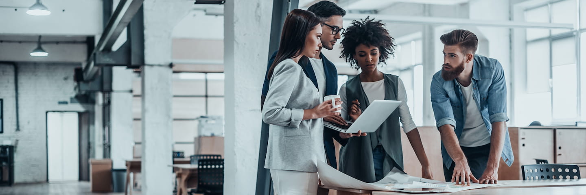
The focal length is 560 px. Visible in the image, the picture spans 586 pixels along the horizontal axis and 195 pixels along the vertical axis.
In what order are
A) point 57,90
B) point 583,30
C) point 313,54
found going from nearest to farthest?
point 313,54 → point 583,30 → point 57,90

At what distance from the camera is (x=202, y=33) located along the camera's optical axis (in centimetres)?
1562

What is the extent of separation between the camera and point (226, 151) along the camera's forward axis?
3.96m

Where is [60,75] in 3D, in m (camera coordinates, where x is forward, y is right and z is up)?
(16.98, -7.00, 0.67)

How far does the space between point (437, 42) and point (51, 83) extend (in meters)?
11.3

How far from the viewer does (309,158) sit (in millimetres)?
2223

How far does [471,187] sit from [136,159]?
8410 mm

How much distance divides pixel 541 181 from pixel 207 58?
45.2ft

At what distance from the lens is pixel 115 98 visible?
493 inches

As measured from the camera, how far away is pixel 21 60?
14648 millimetres

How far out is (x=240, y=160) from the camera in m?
3.79

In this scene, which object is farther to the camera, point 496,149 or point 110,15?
point 110,15

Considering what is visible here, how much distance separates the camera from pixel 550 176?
321 centimetres

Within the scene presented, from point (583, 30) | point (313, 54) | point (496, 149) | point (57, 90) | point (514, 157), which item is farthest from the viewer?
point (57, 90)

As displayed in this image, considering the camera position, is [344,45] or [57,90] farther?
[57,90]

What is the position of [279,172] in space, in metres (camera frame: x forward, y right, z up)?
(2.26, -0.05, -0.30)

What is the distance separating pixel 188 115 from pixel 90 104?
3.31 meters

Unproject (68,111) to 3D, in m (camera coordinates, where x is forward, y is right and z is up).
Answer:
(17.08, -6.82, -0.44)

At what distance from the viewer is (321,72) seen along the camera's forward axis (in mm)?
2463

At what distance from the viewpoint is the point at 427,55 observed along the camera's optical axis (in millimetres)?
12453

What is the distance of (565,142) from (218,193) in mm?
3860

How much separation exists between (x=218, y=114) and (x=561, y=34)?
31.6 feet

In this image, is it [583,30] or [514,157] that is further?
[583,30]
